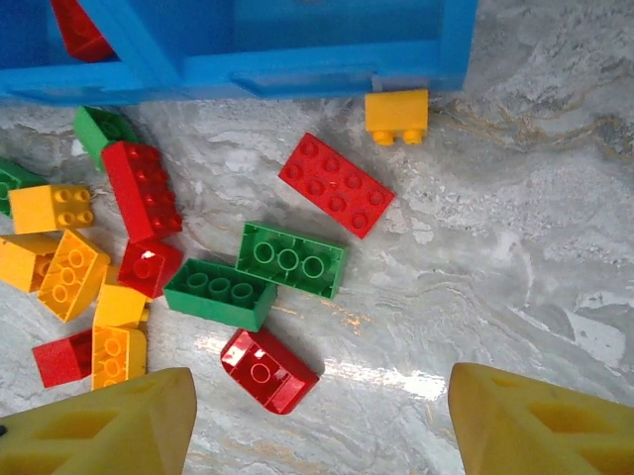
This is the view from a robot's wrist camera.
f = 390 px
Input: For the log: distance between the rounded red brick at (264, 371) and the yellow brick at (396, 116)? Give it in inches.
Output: 6.9 inches
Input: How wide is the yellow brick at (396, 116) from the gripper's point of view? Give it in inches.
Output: 1.3 inches
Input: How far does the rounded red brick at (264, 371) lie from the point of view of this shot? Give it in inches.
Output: 9.9 inches
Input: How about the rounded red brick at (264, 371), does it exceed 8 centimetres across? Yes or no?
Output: no
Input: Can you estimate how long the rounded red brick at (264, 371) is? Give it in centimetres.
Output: 5.9 centimetres
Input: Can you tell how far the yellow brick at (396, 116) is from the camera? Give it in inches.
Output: 7.8 inches
